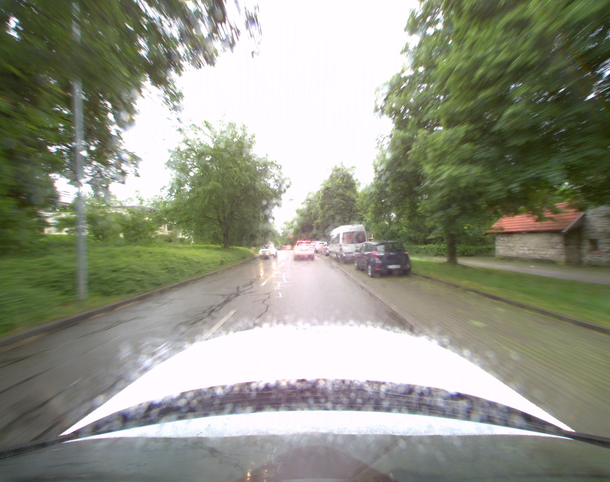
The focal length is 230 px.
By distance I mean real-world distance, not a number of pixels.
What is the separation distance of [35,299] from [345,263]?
45.1ft

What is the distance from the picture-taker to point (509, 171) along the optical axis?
5.73m

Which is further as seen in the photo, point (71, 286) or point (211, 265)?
point (211, 265)

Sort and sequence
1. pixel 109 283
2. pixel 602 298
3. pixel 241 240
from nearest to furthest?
pixel 602 298 → pixel 109 283 → pixel 241 240

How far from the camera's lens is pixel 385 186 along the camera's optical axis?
12.7 meters

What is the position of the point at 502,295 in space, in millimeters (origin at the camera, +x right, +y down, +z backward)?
(4513, 1280, -5338)

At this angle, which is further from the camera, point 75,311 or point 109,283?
point 109,283

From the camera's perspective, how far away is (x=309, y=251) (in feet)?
62.3

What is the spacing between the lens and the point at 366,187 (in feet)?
44.4

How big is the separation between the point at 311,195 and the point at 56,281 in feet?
207

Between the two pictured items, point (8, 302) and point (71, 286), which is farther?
point (71, 286)

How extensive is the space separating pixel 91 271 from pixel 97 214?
1053 cm

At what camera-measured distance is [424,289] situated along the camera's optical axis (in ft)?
22.3

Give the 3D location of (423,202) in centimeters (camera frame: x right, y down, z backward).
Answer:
(344, -111, -686)

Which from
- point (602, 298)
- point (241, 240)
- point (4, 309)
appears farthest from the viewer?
point (241, 240)

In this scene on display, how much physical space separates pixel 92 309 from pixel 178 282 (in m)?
3.79

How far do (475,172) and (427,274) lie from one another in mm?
4157

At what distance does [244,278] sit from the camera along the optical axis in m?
10.1

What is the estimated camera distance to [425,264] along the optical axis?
11619 millimetres

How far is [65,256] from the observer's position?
800 centimetres

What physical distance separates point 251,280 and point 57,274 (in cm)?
555

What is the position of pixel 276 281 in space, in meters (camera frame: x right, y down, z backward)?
(-1.28, 1.62, -9.05)

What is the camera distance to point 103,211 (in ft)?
52.6
